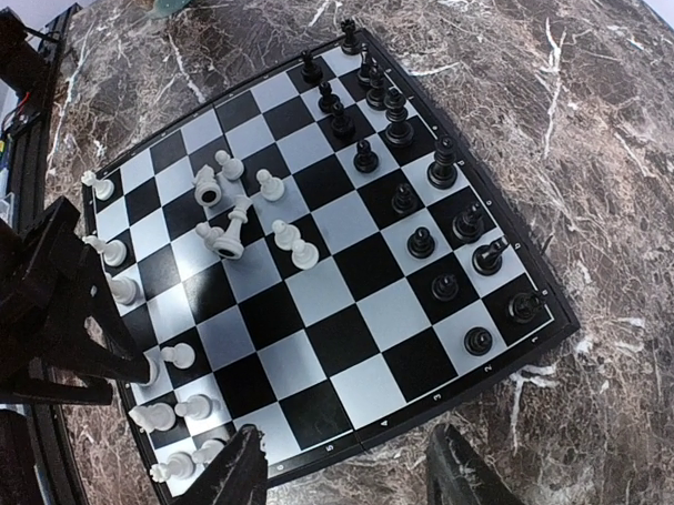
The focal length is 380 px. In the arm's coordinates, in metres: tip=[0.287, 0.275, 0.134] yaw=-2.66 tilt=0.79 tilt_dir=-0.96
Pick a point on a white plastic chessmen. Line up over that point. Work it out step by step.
White plastic chessmen: at (208, 193)
Spot straight below the gripper: (372, 411)
Offset right in the picture ~ -0.105 m
Offset up in the picture ~ 0.133 m
Picture right, in the arm's axes = (cos(yaw), sin(yaw)) = (cos(-2.66), sin(-2.66)) = (-0.886, -0.463)
Picture up, in the arm's axes = (-sin(yaw), cos(yaw)) = (0.463, -0.886)
Move = offset right * picture right + offset up * picture up = -0.105 * (-0.886, -0.463) + 0.133 * (0.463, -0.886) = (0.155, -0.069) m
New position = tip + move = (0.287, 0.275) + (0.155, -0.069) = (0.442, 0.206) m
Distance to move = sqrt(0.155**2 + (-0.069)**2) = 0.170 m
Lined up to begin with (within 0.02 m)? 0.170 >= 0.02, so no
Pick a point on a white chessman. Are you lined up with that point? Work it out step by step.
White chessman: at (102, 185)
Spot straight below the gripper: (372, 411)
Offset right in the picture ~ -0.211 m
Offset up in the picture ~ 0.154 m
Picture right, in the arm's axes = (cos(yaw), sin(yaw)) = (cos(-2.66), sin(-2.66)) = (-0.886, -0.463)
Picture up, in the arm's axes = (-sin(yaw), cos(yaw)) = (0.463, -0.886)
Move = offset right * picture right + offset up * picture up = -0.211 * (-0.886, -0.463) + 0.154 * (0.463, -0.886) = (0.258, -0.039) m
New position = tip + move = (0.287, 0.275) + (0.258, -0.039) = (0.545, 0.236) m
Distance to move = sqrt(0.258**2 + (-0.039)**2) = 0.261 m
Lined up (within 0.02 m)? 0.261 >= 0.02, so no
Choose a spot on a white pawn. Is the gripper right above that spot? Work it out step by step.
White pawn: at (272, 185)
Spot straight below the gripper: (372, 411)
Offset right in the picture ~ -0.060 m
Offset up in the picture ~ 0.134 m
Picture right, in the arm's axes = (cos(yaw), sin(yaw)) = (cos(-2.66), sin(-2.66)) = (-0.886, -0.463)
Picture up, in the arm's axes = (-sin(yaw), cos(yaw)) = (0.463, -0.886)
Move = offset right * picture right + offset up * picture up = -0.060 * (-0.886, -0.463) + 0.134 * (0.463, -0.886) = (0.115, -0.091) m
New position = tip + move = (0.287, 0.275) + (0.115, -0.091) = (0.402, 0.184) m
Distance to move = sqrt(0.115**2 + (-0.091)**2) = 0.147 m
Lined up (within 0.02 m)? 0.147 >= 0.02, so no
